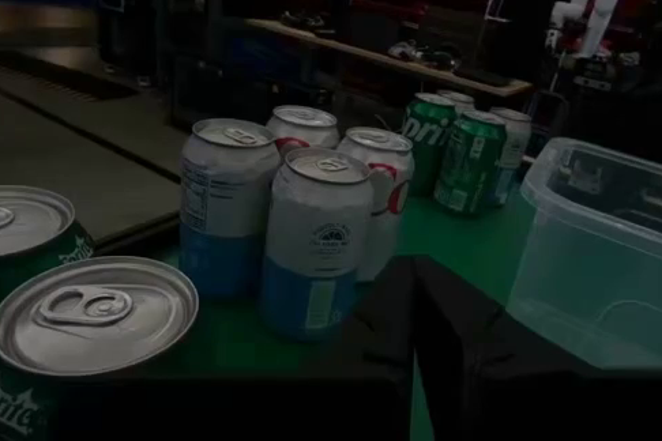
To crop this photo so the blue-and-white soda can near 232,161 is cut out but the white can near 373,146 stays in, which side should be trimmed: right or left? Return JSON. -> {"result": "left"}
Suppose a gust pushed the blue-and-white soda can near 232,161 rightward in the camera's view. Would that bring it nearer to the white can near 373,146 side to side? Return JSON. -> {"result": "yes"}
